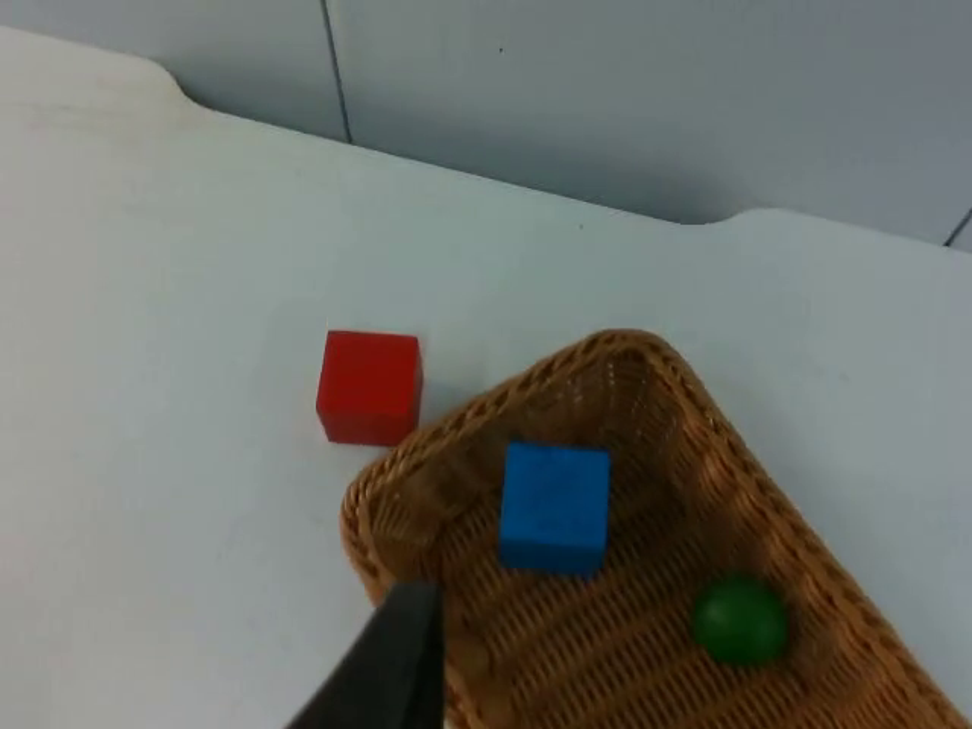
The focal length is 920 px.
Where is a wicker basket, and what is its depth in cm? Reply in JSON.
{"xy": [544, 652], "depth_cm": 45.4}
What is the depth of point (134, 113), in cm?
62.4
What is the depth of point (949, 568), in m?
0.484
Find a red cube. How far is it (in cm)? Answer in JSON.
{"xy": [369, 391], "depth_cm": 47.9}
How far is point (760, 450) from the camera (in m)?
0.514
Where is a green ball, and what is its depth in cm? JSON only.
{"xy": [740, 623], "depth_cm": 42.6}
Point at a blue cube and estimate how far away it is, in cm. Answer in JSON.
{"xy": [555, 486], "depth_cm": 43.4}
